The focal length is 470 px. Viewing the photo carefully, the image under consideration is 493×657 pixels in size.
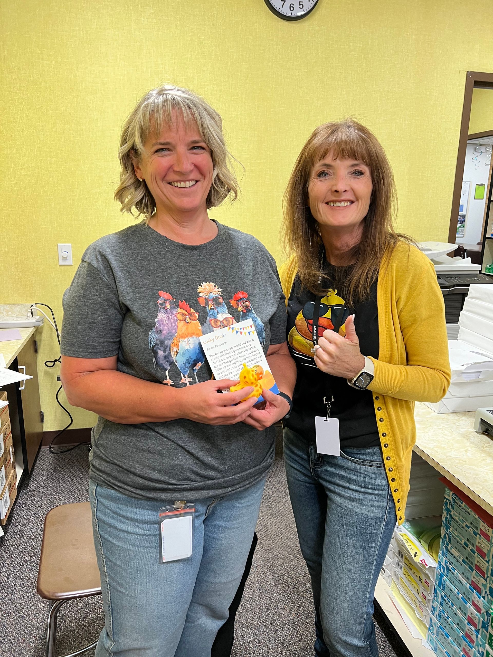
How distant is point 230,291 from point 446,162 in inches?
111

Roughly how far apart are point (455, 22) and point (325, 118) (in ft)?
3.44

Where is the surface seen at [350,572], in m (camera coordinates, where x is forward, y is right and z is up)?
(1.14, 0.25, -0.59)

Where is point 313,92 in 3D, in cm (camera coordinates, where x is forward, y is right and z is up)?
(297, 42, 149)

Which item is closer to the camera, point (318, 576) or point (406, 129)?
point (318, 576)

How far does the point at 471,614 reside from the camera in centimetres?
129

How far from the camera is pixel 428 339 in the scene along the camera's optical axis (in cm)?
112

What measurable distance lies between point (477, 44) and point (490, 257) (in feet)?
8.97

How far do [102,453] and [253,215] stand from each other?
2385 mm

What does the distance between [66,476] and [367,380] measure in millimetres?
2230

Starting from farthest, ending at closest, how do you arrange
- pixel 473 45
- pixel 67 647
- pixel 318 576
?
pixel 473 45, pixel 67 647, pixel 318 576

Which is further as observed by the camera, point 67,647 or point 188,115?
point 67,647

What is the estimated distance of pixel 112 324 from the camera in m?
0.91

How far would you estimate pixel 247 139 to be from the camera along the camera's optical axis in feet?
9.72

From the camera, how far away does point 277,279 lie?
1138mm

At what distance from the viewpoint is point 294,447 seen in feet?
4.24

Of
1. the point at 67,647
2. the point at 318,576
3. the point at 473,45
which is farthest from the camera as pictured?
the point at 473,45

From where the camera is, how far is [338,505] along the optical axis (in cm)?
116

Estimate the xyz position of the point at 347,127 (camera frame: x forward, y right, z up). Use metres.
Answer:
(1.15, 0.25, 0.49)

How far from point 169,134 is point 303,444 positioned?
32.4 inches

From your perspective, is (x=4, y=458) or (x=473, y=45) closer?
(x=4, y=458)

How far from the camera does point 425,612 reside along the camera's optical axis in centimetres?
154

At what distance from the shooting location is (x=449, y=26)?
3.04m
